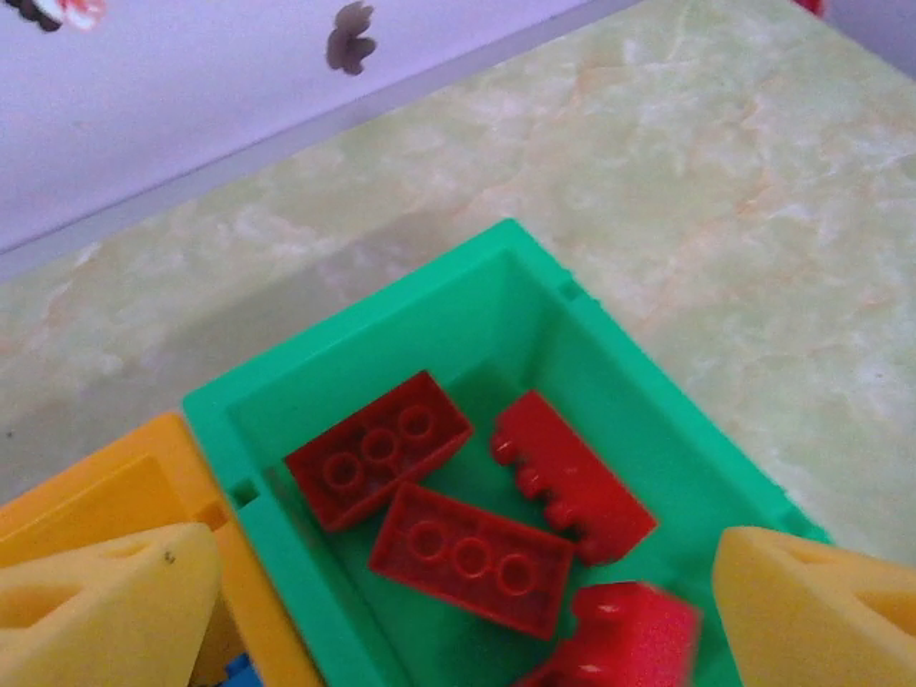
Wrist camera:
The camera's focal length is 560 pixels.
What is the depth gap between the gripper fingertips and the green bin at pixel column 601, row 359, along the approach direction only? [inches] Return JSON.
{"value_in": 3.2}
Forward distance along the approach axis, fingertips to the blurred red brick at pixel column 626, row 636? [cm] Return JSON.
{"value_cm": 2.5}
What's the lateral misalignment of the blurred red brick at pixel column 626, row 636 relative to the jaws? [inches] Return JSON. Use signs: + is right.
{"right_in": 1.7}
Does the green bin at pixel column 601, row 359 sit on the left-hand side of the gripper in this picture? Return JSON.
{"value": false}
